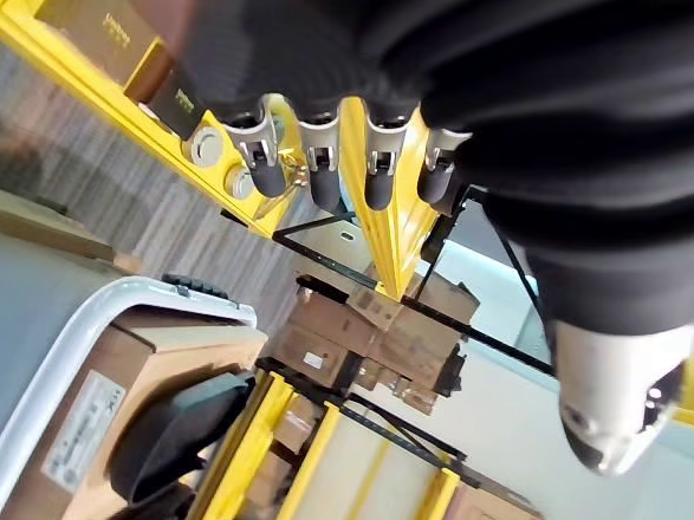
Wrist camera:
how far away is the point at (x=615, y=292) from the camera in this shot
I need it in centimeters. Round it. 6 cm
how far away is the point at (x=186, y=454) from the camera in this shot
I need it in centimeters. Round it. 52 cm
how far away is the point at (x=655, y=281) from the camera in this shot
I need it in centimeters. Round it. 6 cm
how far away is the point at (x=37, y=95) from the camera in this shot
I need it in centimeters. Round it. 66 cm
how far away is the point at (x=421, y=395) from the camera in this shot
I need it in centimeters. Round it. 210 cm
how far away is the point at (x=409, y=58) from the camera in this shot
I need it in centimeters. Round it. 6 cm
